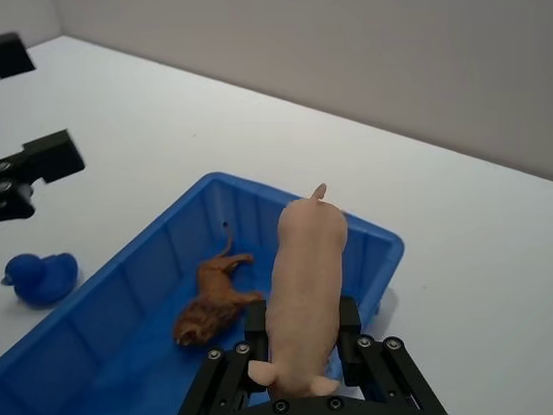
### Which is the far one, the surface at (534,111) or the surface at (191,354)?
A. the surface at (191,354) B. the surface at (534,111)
B

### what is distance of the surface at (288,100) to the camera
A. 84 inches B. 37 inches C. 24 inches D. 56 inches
C

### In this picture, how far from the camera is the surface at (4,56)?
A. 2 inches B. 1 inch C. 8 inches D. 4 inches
C

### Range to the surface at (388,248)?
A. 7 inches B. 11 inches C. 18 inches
B

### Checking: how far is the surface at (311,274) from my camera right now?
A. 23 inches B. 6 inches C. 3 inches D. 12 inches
B

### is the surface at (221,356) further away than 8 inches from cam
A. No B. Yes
A

